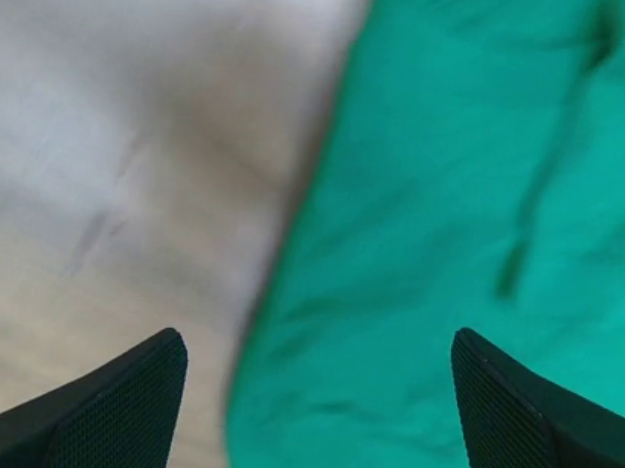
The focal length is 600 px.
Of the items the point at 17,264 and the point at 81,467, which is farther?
the point at 17,264

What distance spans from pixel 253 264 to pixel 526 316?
0.340 ft

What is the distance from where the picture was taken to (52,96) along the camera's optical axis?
175mm

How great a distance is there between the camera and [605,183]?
0.203 metres

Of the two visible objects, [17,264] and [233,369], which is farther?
[233,369]

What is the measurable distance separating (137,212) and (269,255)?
0.043 meters

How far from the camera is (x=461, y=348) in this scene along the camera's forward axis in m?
0.139

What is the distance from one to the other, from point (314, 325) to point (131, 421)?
0.341 ft

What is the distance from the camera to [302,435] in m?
0.226

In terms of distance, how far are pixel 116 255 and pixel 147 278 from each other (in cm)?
1.2

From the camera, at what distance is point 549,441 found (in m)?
0.080

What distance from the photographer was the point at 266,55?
17.8 centimetres

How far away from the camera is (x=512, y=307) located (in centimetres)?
21.6

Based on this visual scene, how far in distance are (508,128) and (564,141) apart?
0.021 meters

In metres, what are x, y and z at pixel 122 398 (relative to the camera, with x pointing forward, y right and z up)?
(0.110, -0.035, -0.030)

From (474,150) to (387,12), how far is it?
0.051 meters

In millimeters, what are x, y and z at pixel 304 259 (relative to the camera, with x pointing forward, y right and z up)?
(202, -3, -9)

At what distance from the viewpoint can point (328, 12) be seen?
17.6cm

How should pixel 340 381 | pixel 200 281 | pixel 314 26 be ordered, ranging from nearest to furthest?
pixel 314 26
pixel 200 281
pixel 340 381

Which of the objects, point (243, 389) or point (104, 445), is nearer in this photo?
point (104, 445)

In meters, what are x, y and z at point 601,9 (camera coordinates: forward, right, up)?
(0.181, 0.088, 0.068)

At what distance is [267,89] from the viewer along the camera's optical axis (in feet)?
0.595

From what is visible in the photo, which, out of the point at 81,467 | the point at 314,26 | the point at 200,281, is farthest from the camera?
the point at 200,281
